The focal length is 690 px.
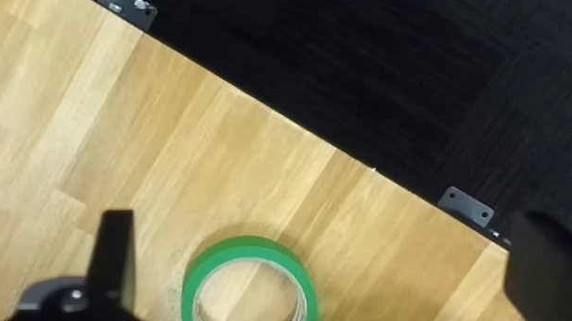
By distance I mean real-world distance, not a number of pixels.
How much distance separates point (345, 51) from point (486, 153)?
12.93 inches

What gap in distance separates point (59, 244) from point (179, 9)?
0.801 meters

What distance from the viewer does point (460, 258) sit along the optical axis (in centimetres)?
53.7

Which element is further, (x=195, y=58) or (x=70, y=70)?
(x=195, y=58)

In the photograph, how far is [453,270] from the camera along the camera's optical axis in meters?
0.538

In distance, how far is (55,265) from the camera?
509mm

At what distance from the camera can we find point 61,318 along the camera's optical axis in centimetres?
10.6

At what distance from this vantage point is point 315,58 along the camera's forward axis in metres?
1.274

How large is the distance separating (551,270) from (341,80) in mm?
1151

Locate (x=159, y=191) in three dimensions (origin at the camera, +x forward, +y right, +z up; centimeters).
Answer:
(50.6, -9.4, -2.3)

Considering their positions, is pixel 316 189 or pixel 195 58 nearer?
pixel 316 189

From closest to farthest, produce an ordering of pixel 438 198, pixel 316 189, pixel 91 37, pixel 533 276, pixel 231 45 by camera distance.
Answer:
1. pixel 533 276
2. pixel 91 37
3. pixel 316 189
4. pixel 231 45
5. pixel 438 198

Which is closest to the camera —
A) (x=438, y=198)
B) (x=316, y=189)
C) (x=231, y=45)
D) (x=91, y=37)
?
(x=91, y=37)

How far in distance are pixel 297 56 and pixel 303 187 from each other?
784mm

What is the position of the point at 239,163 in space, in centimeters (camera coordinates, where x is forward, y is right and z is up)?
(50.8, -3.5, -0.2)

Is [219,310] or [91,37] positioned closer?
[91,37]

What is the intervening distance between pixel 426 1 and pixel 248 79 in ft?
1.127

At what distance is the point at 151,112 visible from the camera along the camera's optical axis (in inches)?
19.50

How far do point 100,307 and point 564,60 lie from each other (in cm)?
133.4

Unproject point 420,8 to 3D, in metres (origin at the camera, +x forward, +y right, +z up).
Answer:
(1.271, 0.237, 0.273)

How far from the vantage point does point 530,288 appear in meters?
0.159

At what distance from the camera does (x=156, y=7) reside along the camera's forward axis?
1229 millimetres

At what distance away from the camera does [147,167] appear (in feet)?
1.648
